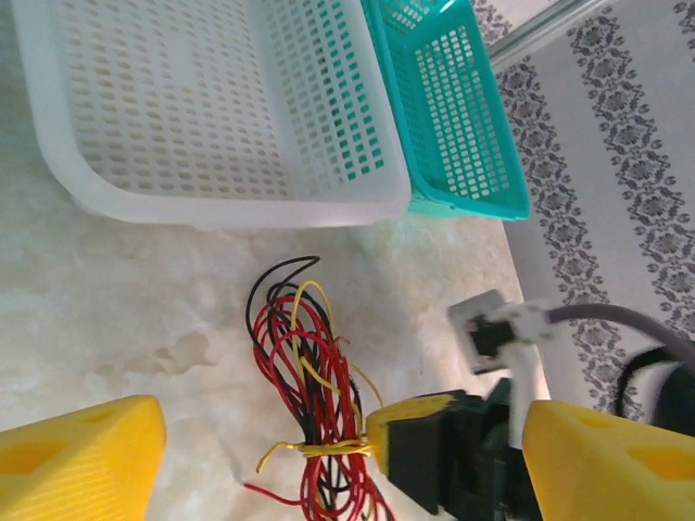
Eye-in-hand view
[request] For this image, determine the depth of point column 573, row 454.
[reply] 0.076 m
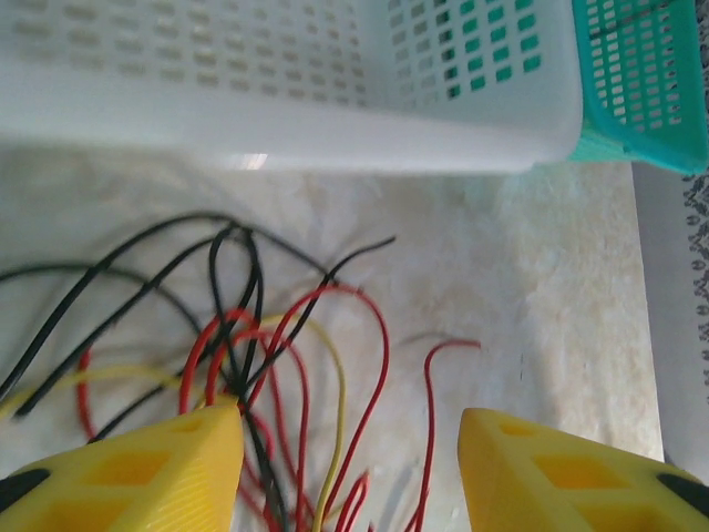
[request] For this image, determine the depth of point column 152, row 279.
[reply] 0.176 m
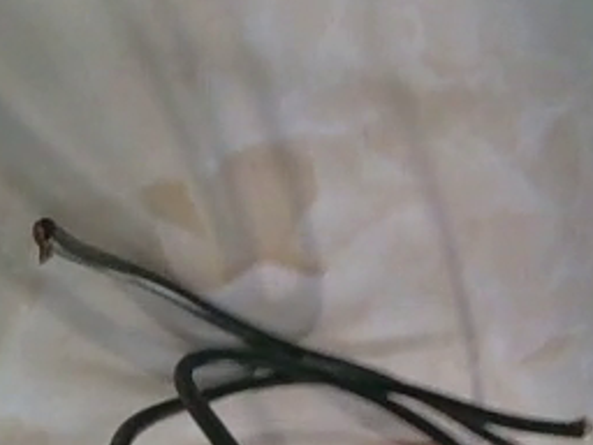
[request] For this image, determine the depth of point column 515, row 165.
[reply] 0.231 m
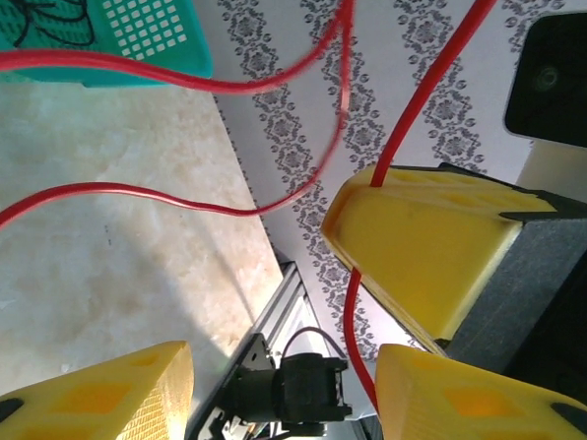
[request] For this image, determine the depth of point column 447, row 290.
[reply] 0.091 m
